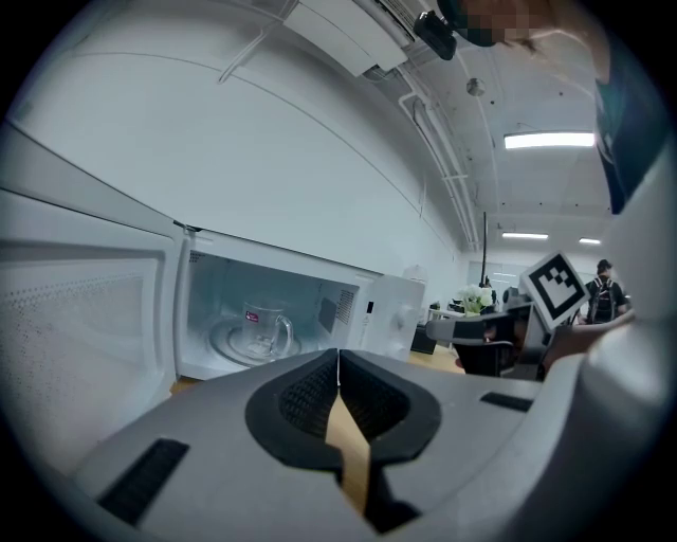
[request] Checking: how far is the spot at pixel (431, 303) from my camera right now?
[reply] It's roughly 2.78 m from the lens.
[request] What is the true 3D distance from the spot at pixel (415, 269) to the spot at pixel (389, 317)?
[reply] Estimated: 1.87 m.
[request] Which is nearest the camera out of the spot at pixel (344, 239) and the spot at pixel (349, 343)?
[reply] Going with the spot at pixel (349, 343).
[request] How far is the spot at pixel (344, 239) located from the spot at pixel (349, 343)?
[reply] 1.08 m or so.
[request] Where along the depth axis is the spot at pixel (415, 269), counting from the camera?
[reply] I'd say 1.92 m.
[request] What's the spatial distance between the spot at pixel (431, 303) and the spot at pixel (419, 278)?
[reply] The distance is about 1.31 m.
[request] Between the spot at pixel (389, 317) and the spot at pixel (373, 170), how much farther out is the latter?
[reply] Something like 1.18 m.
